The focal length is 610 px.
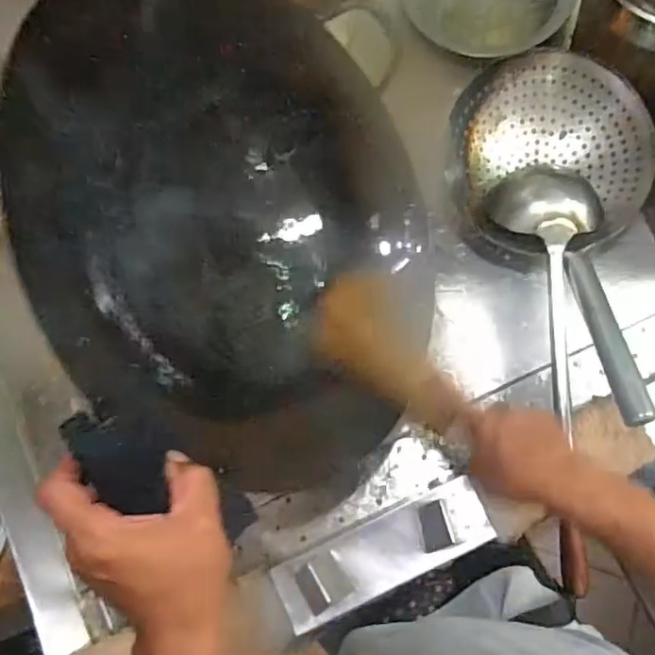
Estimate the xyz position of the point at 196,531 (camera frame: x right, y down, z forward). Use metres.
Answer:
(-0.077, 0.125, 0.372)

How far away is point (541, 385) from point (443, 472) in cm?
16.9

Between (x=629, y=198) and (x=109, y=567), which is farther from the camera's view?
(x=629, y=198)

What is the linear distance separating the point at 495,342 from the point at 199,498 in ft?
1.746

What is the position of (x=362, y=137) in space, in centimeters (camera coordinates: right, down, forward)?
(4.1, -19.5, 64.6)

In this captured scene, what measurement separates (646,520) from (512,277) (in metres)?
0.436

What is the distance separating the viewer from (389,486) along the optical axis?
0.754 metres

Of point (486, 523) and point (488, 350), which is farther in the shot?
point (488, 350)

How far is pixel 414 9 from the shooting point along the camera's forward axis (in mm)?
890

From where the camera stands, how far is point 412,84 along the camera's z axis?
0.914m

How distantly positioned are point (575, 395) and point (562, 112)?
1.205 feet

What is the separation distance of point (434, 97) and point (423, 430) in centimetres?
49.5

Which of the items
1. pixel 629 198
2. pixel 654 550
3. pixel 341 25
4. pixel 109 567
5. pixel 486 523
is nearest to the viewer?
pixel 109 567

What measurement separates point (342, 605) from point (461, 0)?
83.1 cm

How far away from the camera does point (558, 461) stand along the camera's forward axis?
18.78 inches

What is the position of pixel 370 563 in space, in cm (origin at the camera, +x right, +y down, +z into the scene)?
(5.2, 27.2, 68.0)

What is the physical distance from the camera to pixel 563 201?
27.78 inches

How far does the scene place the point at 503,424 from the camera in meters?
0.517

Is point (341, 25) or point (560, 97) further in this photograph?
point (341, 25)

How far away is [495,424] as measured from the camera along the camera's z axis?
0.520 metres

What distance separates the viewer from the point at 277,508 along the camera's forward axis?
741 millimetres

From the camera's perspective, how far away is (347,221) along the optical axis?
0.662m

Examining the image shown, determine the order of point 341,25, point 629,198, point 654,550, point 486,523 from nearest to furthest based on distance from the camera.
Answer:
point 654,550 → point 486,523 → point 629,198 → point 341,25
